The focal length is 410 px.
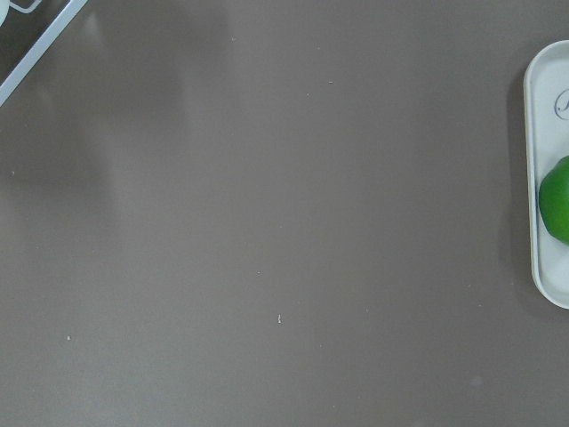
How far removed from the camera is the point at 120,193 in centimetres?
35.7

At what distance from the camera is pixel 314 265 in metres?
0.356

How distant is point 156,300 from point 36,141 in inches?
6.78

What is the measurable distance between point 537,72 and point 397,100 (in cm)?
11.6

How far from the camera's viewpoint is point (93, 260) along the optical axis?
36.0 cm

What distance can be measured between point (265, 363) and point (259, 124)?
0.678 feet

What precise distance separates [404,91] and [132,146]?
236 millimetres

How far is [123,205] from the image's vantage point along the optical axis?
358mm

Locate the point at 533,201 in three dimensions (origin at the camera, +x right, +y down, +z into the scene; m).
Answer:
(0.204, -0.012, 0.338)

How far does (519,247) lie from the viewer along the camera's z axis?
0.351 meters

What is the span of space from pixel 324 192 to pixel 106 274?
20.3 cm

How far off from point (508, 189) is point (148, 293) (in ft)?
1.050

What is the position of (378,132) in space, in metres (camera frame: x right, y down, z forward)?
(0.079, -0.071, 0.350)

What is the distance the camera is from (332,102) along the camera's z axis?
35.0cm

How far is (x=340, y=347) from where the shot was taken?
35.8cm

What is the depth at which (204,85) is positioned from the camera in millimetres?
352

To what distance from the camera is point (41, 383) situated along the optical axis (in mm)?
365

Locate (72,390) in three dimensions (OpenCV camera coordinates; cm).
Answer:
(-18.8, 15.5, 36.5)
